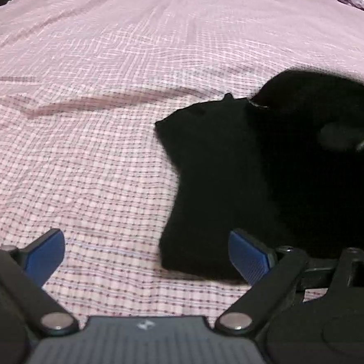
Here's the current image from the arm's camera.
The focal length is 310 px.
Q: In terms of depth, which comes first from the camera: the small black garment at x=265, y=185 or the pink checked bed at x=59, y=90?
A: The small black garment.
Q: What is the depth value of point x=47, y=157? No need to be exact.
A: 31 cm.
Q: checking depth order, point x=297, y=268 or point x=303, y=22 nearer the camera?
A: Point x=297, y=268.
Q: Please give distance of the pink checked bed at x=59, y=90 from point x=12, y=196. No need to be exact.
A: 18 cm.
Q: Distance from camera: which is greater, point x=12, y=196 or point x=182, y=94?
A: Point x=182, y=94.
Q: What's the spatial distance between the small black garment at x=265, y=185 and point x=182, y=94? No need to be exact.
A: 18 cm.
Q: What's the z-distance of point x=102, y=235 from the camera? No need to be exact.
A: 25 cm.
